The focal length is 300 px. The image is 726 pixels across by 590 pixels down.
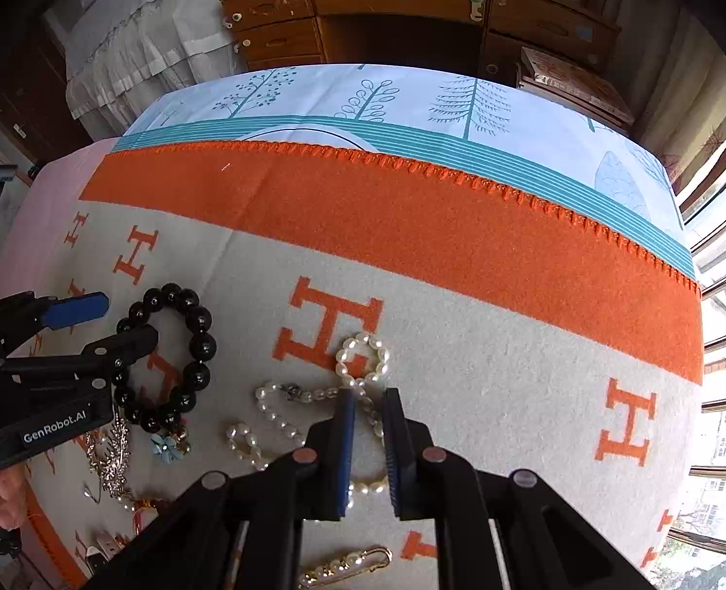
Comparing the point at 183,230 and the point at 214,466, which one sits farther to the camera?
the point at 183,230

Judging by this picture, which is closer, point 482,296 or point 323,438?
point 323,438

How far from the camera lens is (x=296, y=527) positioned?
51 mm

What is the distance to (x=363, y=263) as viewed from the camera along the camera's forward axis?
150 mm

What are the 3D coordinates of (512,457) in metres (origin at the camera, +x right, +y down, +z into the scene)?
(0.069, 0.073, 0.108)

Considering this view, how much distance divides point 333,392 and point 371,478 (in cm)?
4.3

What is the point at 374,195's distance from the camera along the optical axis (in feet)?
0.541

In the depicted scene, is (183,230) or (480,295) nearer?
(480,295)

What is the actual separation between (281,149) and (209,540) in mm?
218

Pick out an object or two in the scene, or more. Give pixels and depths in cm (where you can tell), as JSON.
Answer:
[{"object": "gold pearl pin", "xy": [345, 566], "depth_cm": 9.5}, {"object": "tangled pearl necklace", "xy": [309, 396]}, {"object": "tree-print sheet", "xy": [414, 101], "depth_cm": 20.0}, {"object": "blue flower charm", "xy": [166, 445], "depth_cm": 11.6}, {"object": "bracelet", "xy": [190, 354]}]

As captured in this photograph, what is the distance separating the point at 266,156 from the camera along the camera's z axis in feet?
0.625

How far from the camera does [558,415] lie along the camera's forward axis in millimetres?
111

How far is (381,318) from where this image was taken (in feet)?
0.457

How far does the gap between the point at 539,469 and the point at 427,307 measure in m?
0.098

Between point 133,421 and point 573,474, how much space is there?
0.242m

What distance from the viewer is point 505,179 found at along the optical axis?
161mm

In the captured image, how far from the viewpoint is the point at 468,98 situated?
0.652 feet

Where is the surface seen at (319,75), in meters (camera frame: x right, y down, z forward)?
(-0.043, -0.218, 0.233)
